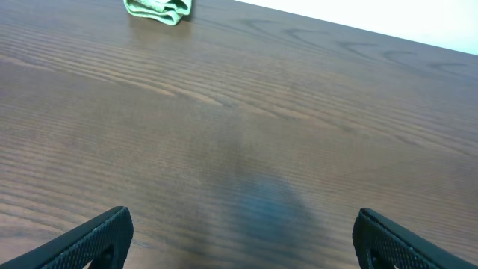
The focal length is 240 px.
how far do the fingers have to go forward to get to the cloth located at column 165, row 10
(in cm)
Answer: 38.9 centimeters
For alignment with the cloth, is a left correction of the hand required? Return a boolean.
Answer: true
in the cam frame, jaws up or down toward the cloth
Answer: up
